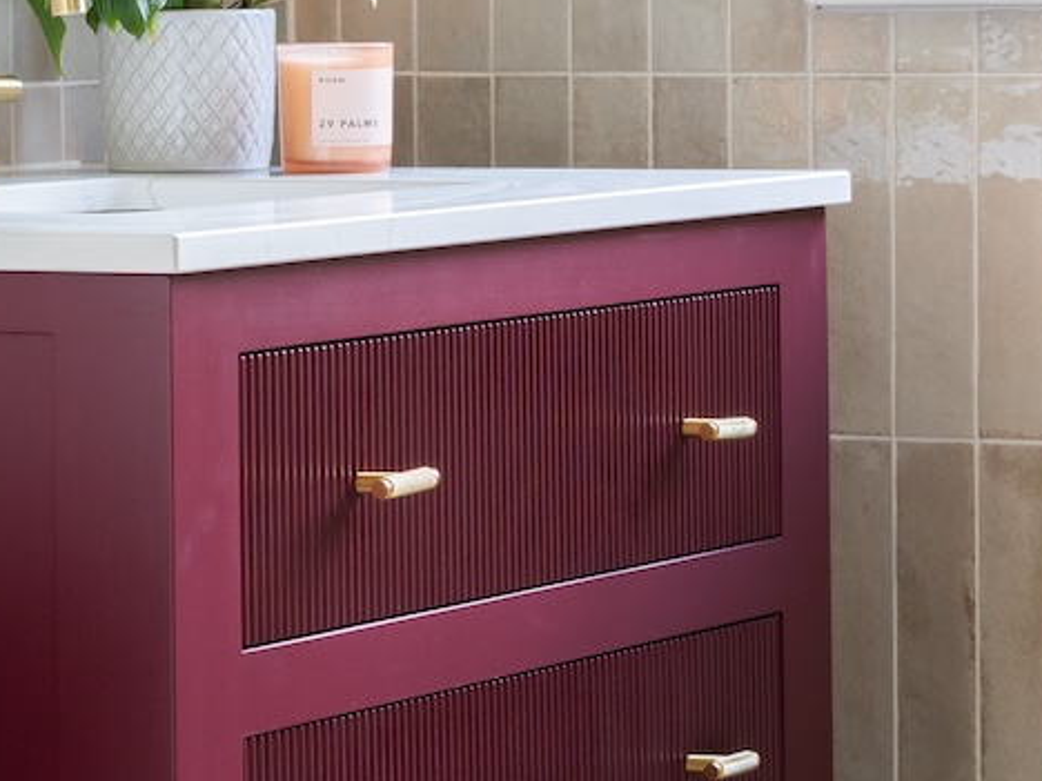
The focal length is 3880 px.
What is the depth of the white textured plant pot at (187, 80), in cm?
273.8
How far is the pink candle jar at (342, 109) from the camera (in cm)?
276.2
